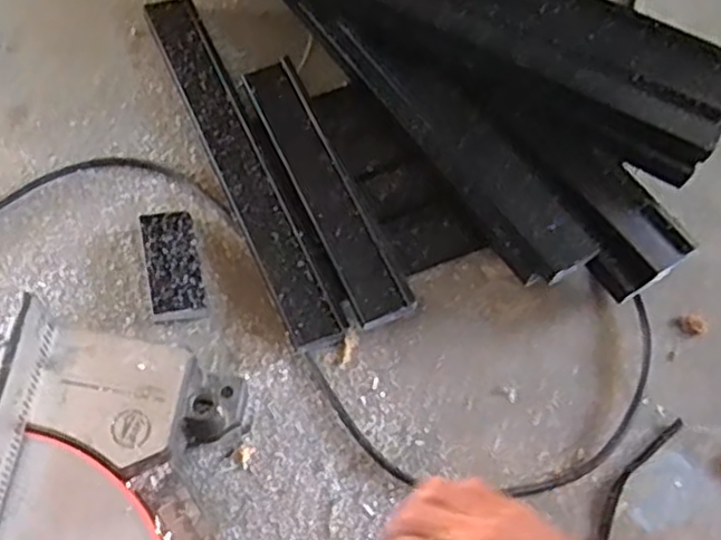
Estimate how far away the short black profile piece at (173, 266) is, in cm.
66.5
